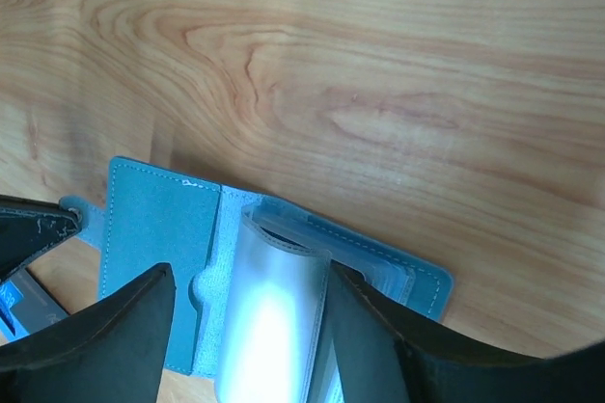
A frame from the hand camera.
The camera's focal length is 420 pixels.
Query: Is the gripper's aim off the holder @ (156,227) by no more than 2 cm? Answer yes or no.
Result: No.
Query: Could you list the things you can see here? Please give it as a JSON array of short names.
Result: ["blue card wallet with clear plastic sleeves", "wood-grain surface", "dark gripper fingers", "black object with stitched edge", "grey and blue object at the left edge"]
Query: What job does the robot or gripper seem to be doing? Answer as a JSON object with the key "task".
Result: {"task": "handling the clear plastic sleeves of an open card wallet"}
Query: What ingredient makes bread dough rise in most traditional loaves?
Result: Yeast
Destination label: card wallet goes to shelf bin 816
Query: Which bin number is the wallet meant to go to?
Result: Bin 816
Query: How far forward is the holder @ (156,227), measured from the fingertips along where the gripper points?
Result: Only counting the approach direction, the holder @ (156,227) is forward of the fingertip plane by 4.1 cm.
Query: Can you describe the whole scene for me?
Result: A blue card wallet with stitched edges lies open on a light wood-grain surface, and one of its clear plastic sleeves is bowed upward and catching the light. Two dark gripper fingers reach in from the bottom, on either side of the sleeve. At the left edge there is a black object with a stitched edge, along with part of a grey and blue object.
